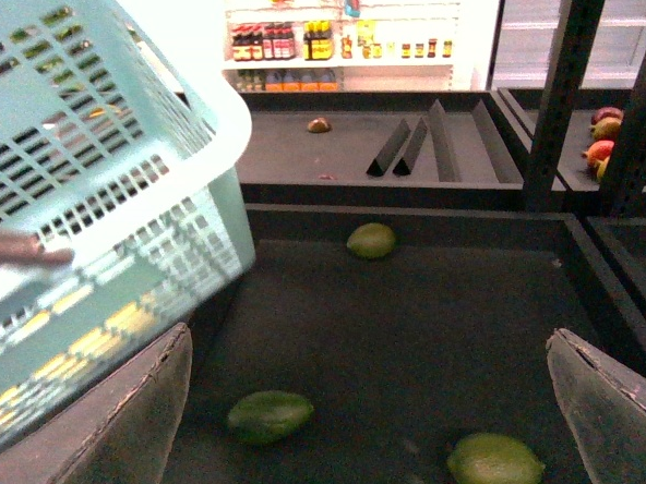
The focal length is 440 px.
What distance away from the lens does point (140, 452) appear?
78 mm

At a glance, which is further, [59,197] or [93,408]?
[59,197]

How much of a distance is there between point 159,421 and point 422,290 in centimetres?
69.5

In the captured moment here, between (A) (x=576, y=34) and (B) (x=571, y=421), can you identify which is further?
(A) (x=576, y=34)

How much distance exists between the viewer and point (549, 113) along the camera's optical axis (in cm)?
72.7

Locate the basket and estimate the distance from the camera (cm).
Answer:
(106, 196), 46.1 cm

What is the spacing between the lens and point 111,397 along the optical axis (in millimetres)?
74

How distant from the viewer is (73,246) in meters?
0.215

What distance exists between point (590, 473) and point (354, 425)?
48.1 cm

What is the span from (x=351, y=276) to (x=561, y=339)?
68.8 centimetres

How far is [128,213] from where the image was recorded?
223 mm

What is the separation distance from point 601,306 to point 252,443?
536 mm

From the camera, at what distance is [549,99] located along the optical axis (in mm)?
713

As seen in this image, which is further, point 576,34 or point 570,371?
point 576,34

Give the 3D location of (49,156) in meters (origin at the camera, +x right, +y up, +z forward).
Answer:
(-0.267, 0.084, 0.430)

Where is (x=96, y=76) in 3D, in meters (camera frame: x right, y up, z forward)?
(-0.210, 0.154, 0.407)

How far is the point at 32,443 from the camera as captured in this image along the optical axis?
0.214 ft

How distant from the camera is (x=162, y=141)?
463mm
